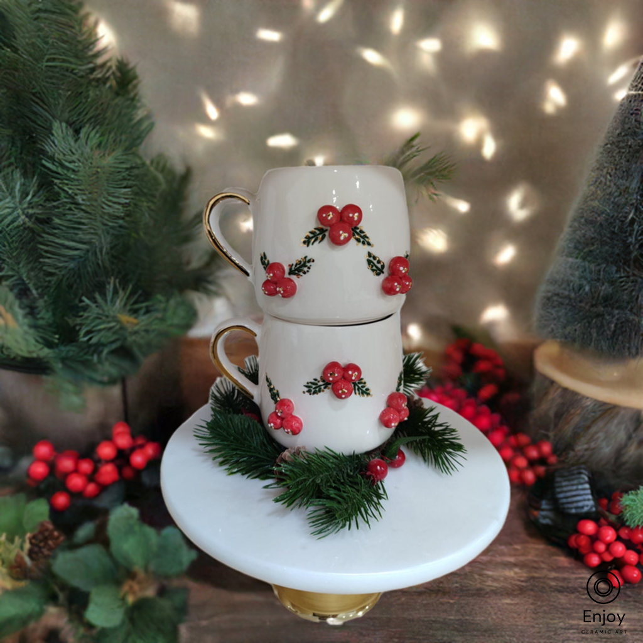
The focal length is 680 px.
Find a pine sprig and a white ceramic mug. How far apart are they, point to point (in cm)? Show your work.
Pine sprig: pixel (329, 490), depth ≈ 40.0 cm
White ceramic mug: pixel (315, 246), depth ≈ 40.2 cm
Offset across the image ≈ 14.4 cm
Depth offset = 40.2 - 40.0 = 0.2 cm
Distance = sqrt(offset across the image^2 + depth offset^2) = sqrt(14.4^2 + 0.2^2) = 14.4 cm
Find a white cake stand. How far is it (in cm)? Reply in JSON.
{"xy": [346, 557], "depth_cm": 37.4}
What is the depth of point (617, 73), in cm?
59.6
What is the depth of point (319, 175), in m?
0.40
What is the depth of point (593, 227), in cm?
57.7
